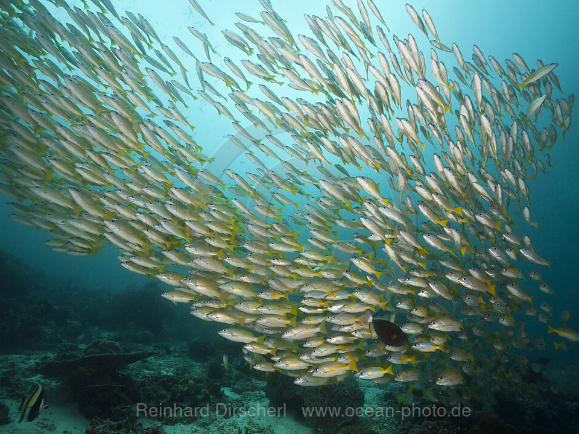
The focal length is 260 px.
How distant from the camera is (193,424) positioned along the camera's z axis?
5516 mm

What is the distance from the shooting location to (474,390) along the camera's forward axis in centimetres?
597

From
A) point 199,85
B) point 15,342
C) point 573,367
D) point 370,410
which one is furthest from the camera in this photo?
point 199,85

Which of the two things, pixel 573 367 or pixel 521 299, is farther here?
pixel 573 367

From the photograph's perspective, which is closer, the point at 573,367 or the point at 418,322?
the point at 418,322

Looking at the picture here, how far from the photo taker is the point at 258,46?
5.56 meters

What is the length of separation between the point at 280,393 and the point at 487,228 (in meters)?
6.07

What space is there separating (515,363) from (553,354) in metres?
30.3

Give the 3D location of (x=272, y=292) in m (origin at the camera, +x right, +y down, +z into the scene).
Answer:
(-0.30, 1.43, 4.94)

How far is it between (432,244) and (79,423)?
7.22m

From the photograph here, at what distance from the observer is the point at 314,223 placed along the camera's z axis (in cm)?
585

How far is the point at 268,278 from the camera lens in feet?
17.0

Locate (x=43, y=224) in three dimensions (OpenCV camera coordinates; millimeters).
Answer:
(-5185, 155, 5781)

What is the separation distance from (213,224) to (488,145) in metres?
5.42

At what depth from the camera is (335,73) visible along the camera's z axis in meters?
5.10

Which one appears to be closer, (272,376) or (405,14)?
(272,376)

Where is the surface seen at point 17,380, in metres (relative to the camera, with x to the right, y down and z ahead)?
(-5.98, 3.60, 6.05)

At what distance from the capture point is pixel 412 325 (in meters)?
4.73

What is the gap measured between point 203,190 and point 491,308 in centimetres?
652

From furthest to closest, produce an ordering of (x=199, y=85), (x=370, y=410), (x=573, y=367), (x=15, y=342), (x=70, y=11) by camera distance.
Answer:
(x=199, y=85) → (x=573, y=367) → (x=15, y=342) → (x=370, y=410) → (x=70, y=11)

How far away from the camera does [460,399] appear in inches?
223

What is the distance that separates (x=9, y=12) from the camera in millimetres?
5524

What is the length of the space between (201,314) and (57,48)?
20.0 feet
